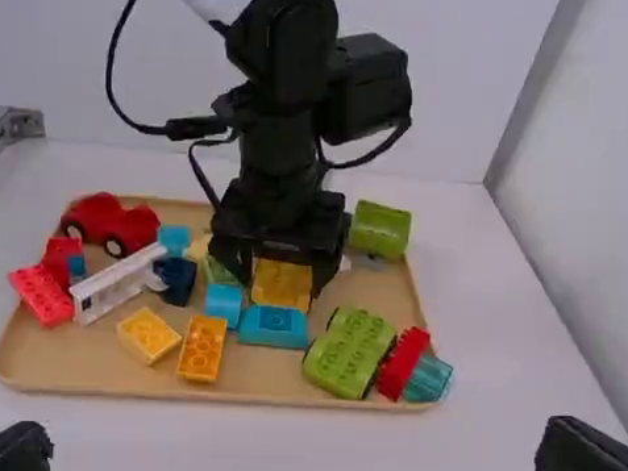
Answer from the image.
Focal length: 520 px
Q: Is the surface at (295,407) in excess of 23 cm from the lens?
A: Yes.
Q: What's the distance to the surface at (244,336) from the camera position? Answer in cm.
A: Looks like 45.8 cm.
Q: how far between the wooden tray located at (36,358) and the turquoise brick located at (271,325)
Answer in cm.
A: 19.9 cm
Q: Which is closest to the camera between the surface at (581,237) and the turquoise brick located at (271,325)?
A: It looks like the turquoise brick located at (271,325) is nearer.
